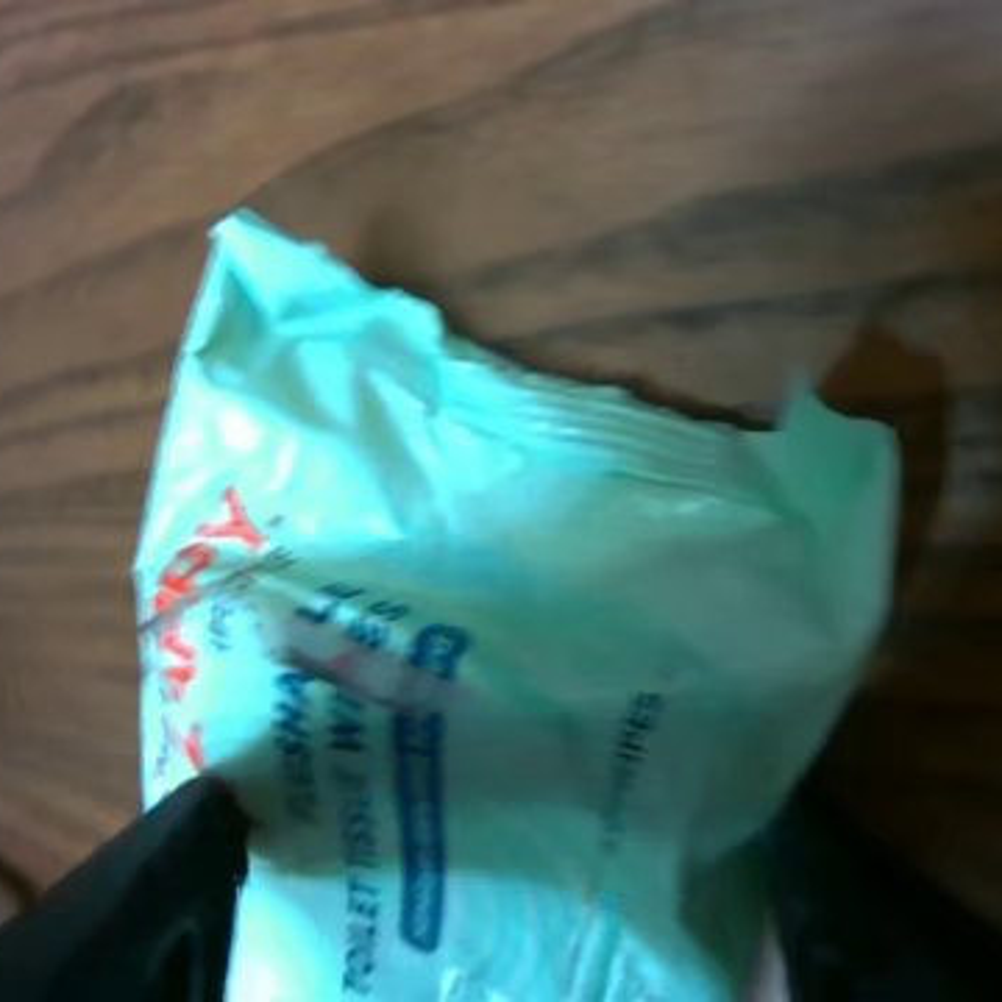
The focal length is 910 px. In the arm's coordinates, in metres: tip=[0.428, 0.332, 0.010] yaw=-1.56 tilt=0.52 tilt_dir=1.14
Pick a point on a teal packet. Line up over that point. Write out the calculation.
Teal packet: pixel (516, 588)
Going straight down, the gripper lands at: (527, 828)
Error right in the image ≈ 0.002 m
Error up in the image ≈ 0.029 m
Image right, in the arm's axes = (cos(yaw), sin(yaw)) = (cos(-1.56), sin(-1.56)) = (0.011, -1.000)
Image up, in the arm's axes = (-sin(yaw), cos(yaw)) = (1.000, 0.011)
Move = error right * image right + error up * image up = 0.002 * (0.011, -1.000) + 0.029 * (1.000, 0.011) = (0.029, -0.002) m
New position = tip + move = (0.428, 0.332) + (0.029, -0.002) = (0.457, 0.330) m
Length of the move = sqrt(0.029^2 + (-0.002)^2) = 0.029 m
Lined up already (within 0.02 m)? 0.029 >= 0.02, so no
